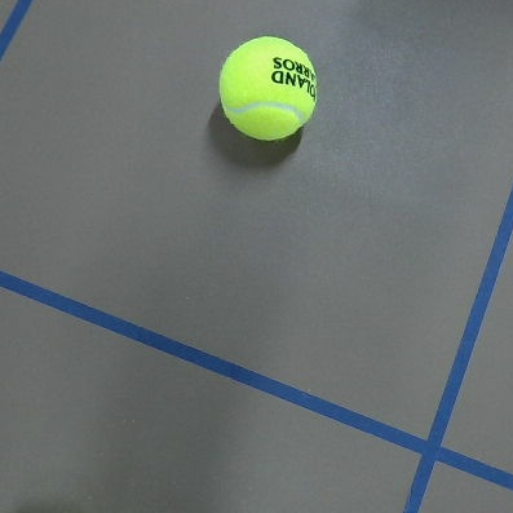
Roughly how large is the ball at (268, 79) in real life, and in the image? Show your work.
True size: about 6.7 cm
Edges: (268, 36), (268, 140)
Apparent size = 140 - 36 = 104 px
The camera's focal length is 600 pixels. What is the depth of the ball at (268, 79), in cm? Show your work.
Depth = focal length * true size / apparent size = 600 * 6.7 / 104 = 38.7 cm
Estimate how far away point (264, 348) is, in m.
0.418
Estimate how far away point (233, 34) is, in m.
0.456
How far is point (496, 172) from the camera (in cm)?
44.6
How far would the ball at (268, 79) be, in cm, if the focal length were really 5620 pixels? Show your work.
Depth = focal length * true size / apparent size = 5620 * 6.7 / 104 = 362.1 cm
